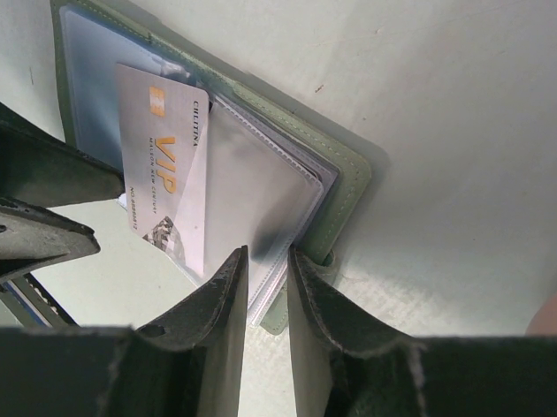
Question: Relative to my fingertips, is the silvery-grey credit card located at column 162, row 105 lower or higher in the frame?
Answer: higher

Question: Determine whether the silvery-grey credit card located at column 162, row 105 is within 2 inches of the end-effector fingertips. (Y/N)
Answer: N

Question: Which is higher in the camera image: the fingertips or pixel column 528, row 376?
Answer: the fingertips

